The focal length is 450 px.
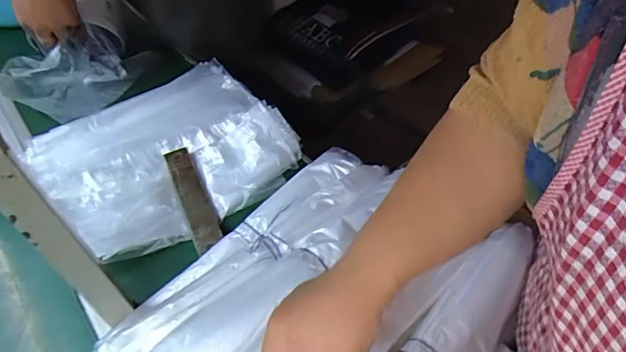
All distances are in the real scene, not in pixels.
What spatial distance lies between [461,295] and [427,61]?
97.2 centimetres

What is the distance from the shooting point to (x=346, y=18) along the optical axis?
1.450m

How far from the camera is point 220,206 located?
682mm

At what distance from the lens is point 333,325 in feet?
0.991

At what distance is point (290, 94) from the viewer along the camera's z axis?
129.4 centimetres

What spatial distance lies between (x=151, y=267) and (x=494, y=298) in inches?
17.88

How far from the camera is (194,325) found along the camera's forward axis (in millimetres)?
455

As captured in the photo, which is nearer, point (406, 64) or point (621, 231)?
point (621, 231)

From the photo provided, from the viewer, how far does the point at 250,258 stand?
0.515m

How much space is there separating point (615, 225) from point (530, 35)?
12.8cm

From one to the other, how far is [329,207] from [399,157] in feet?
2.875

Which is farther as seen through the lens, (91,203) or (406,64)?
(406,64)

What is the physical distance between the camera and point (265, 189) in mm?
693

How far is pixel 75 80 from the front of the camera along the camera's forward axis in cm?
91.4

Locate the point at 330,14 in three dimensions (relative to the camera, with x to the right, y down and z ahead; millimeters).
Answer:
(56, -506, 1418)

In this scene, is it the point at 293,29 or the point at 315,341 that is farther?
the point at 293,29

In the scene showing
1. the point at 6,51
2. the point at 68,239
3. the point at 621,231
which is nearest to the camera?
the point at 621,231

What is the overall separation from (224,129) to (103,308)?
0.353m

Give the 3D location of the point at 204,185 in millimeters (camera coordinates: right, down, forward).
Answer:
(-165, 14, 706)

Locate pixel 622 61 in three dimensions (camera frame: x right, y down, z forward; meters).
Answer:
(0.139, -0.052, 0.198)

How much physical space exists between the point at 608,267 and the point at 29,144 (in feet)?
2.856

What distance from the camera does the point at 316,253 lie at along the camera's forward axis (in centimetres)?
50.4

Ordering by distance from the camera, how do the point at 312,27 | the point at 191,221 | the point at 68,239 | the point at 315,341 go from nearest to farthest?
the point at 315,341
the point at 68,239
the point at 191,221
the point at 312,27
